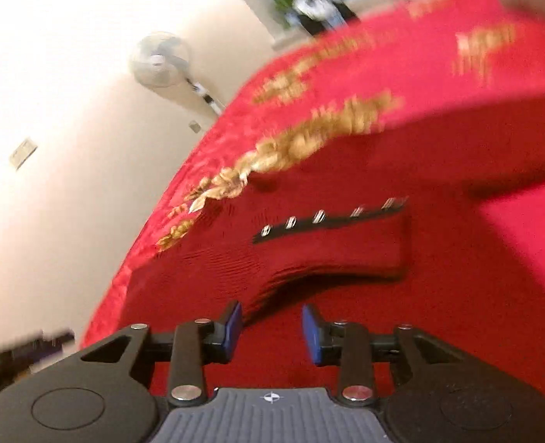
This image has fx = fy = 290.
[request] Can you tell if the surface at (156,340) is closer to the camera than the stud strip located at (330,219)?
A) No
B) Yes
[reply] B)
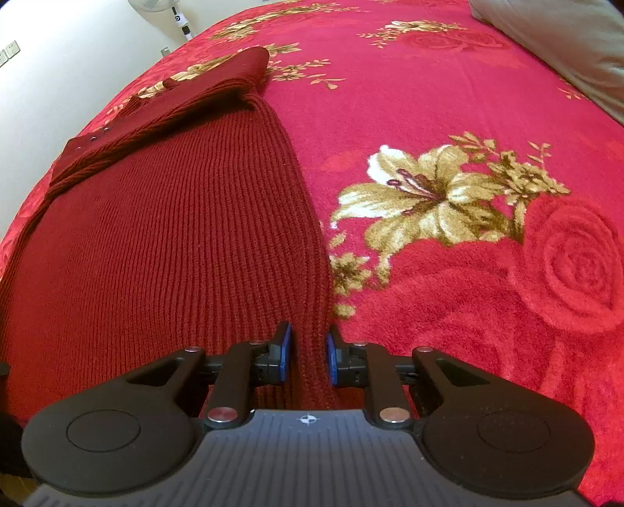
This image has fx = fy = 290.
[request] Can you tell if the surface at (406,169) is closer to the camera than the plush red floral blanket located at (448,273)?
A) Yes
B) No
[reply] B)
